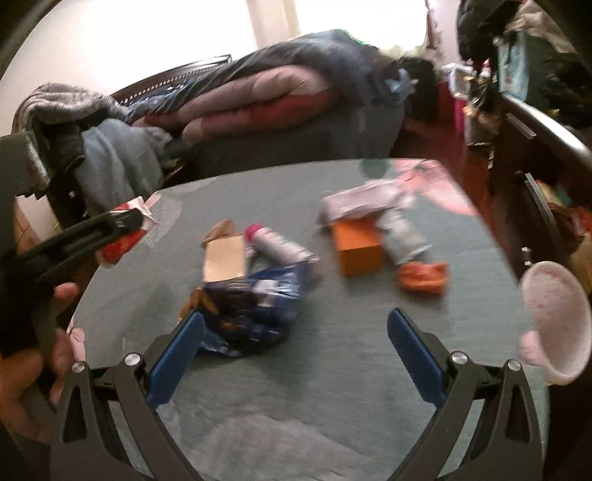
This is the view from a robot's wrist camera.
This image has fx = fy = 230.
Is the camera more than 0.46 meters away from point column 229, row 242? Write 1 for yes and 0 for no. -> 0
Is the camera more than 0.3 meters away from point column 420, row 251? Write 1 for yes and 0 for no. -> 0
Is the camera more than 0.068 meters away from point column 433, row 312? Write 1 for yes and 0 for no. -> 1
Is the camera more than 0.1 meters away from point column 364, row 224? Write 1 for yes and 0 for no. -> 1
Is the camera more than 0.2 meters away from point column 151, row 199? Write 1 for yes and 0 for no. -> 1
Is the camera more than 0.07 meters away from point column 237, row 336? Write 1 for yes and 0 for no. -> 1
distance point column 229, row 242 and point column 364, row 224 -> Going straight from point column 229, row 242 to point column 364, row 224 covers 0.12 meters.
